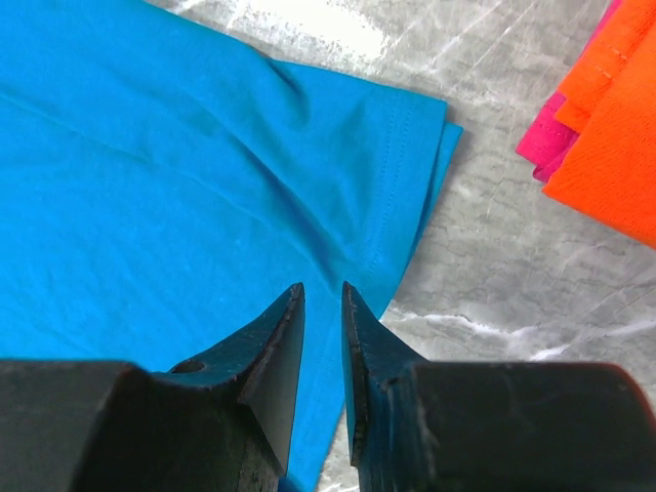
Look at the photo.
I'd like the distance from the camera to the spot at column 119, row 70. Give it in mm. 206
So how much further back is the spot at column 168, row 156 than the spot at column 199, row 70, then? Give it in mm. 32
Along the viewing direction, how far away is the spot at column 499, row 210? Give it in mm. 178
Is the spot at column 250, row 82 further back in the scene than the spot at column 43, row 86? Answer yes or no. no
